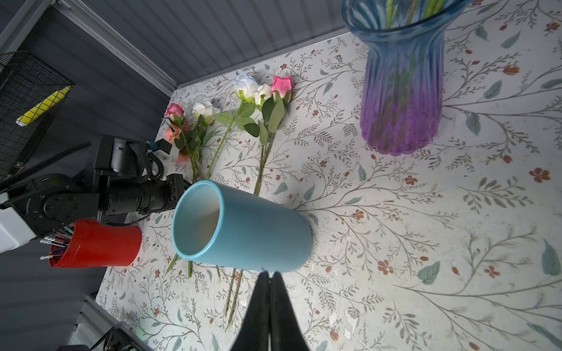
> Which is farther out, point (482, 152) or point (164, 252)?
point (164, 252)
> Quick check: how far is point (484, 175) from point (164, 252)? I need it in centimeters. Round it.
approximately 64 cm
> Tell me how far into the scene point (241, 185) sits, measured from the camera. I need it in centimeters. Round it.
approximately 46 cm
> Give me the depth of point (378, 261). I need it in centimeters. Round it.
approximately 28 cm
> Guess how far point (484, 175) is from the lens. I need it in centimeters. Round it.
approximately 26 cm
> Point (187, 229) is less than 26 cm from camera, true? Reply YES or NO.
YES
